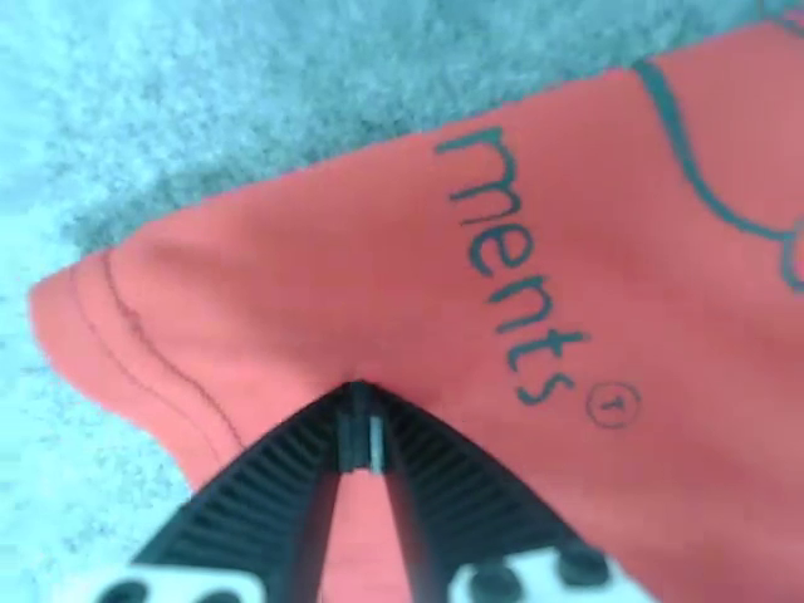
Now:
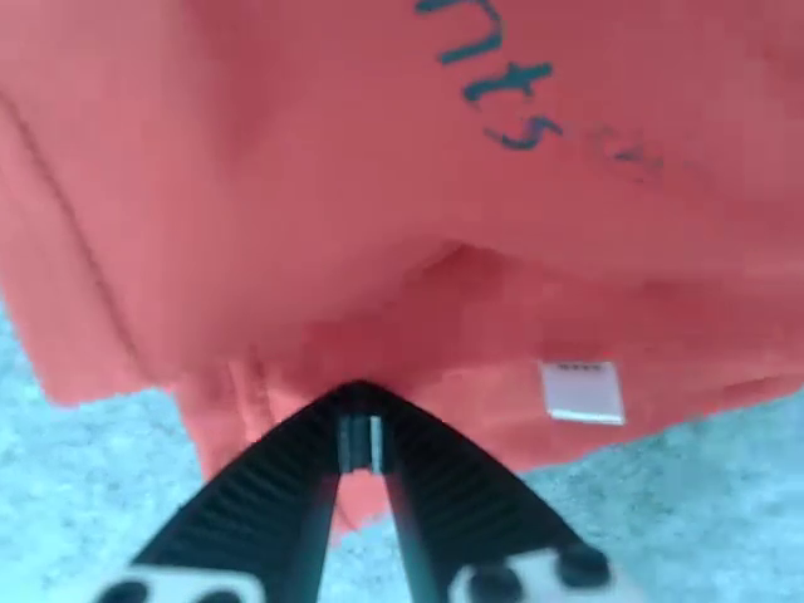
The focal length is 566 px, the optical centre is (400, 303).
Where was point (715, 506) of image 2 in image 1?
out of view
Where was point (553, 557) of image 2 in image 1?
on the gripper
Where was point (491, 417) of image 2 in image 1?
out of view
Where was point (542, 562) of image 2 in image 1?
on the gripper
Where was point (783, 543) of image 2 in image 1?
out of view
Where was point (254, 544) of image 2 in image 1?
on the gripper
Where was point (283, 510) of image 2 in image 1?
on the gripper
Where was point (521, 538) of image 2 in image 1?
on the gripper
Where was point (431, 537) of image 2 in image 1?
on the gripper
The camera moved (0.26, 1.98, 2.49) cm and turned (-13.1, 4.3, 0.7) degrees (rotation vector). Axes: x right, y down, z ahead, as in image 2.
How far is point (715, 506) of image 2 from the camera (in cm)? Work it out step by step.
Match in image 1: out of view, so can't triangulate
Depth ≈ 17.4 cm
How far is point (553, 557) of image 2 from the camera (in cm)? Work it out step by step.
Match in image 1: it moves with the camera, so can't triangulate
Depth ≈ 7.8 cm
